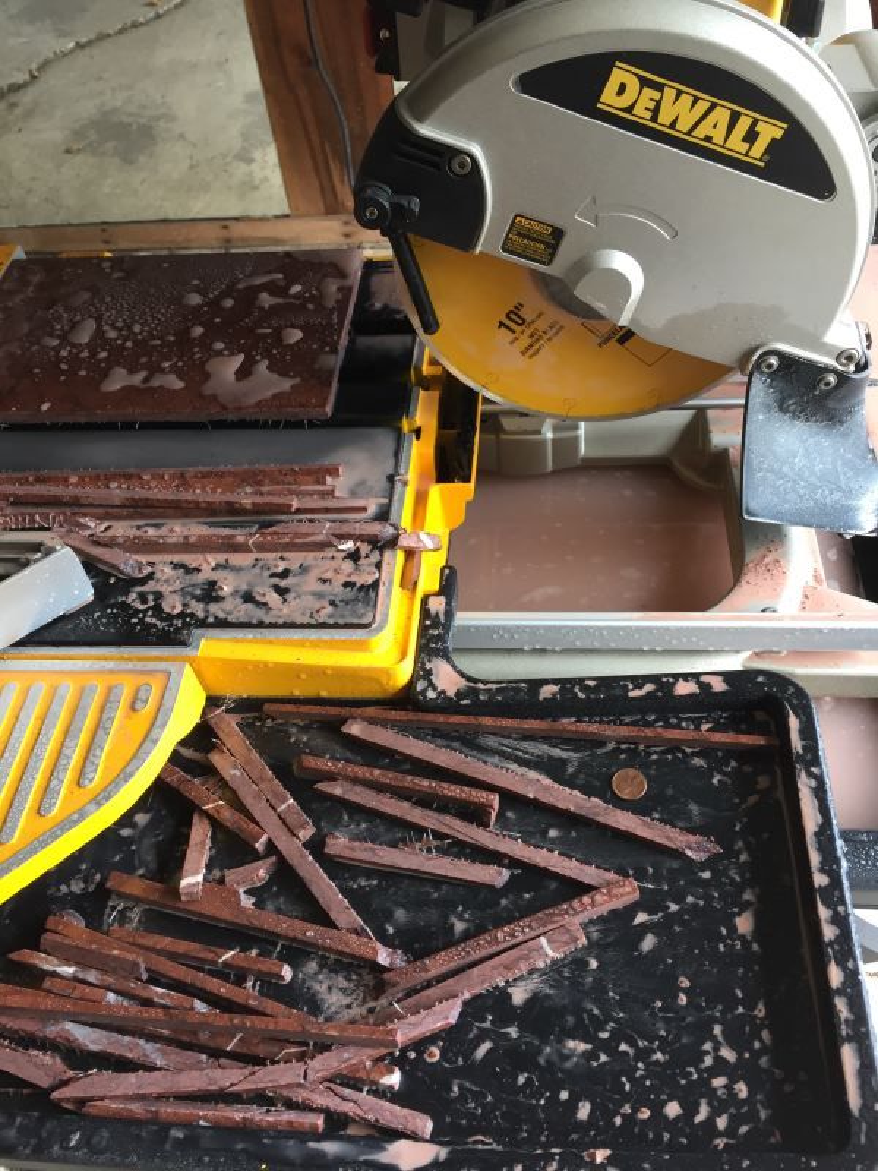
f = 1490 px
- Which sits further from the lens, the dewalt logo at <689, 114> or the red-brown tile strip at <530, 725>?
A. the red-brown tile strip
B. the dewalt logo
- A
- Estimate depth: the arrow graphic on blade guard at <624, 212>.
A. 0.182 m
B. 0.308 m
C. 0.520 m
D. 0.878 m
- D
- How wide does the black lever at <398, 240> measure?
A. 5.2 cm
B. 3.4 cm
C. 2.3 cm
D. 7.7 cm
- C
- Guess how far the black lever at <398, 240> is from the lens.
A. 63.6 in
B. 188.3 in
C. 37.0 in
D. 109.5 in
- C
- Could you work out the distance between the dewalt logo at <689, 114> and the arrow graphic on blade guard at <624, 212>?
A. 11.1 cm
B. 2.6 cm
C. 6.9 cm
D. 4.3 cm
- C
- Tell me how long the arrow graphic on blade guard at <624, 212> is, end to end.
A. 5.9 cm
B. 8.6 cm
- A
